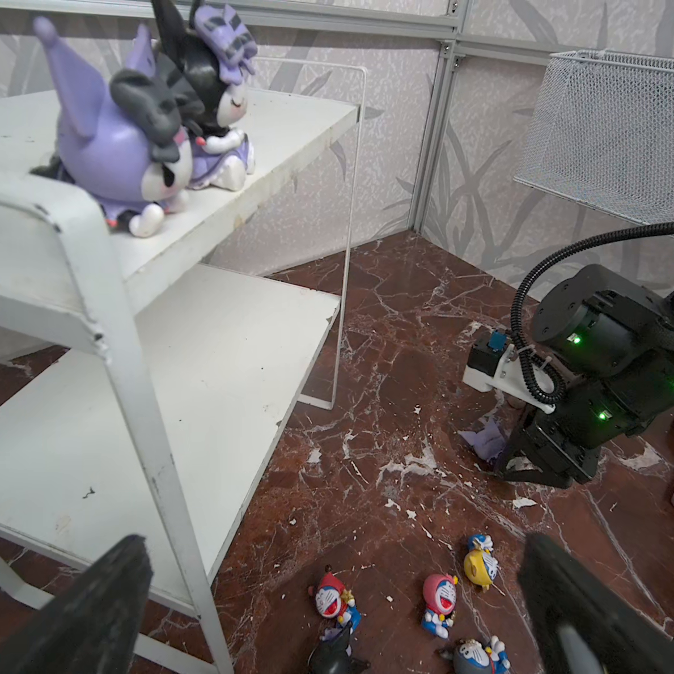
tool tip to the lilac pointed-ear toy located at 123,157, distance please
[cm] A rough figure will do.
Around 11 cm, I'd say.
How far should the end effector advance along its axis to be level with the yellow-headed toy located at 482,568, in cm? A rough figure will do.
About 16 cm.
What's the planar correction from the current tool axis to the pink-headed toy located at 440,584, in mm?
To center the pink-headed toy located at 440,584 on the tool axis, the gripper moves 96 mm to the right and 246 mm down.
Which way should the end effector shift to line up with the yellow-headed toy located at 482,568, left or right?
From what I can see, right.
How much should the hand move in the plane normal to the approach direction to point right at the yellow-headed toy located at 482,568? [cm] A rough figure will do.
Shift 14 cm to the right and 25 cm down.
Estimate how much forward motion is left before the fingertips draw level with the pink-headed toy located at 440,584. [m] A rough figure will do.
Still 0.15 m.
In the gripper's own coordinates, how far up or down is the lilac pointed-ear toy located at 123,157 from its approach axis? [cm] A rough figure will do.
The gripper should go 8 cm up.
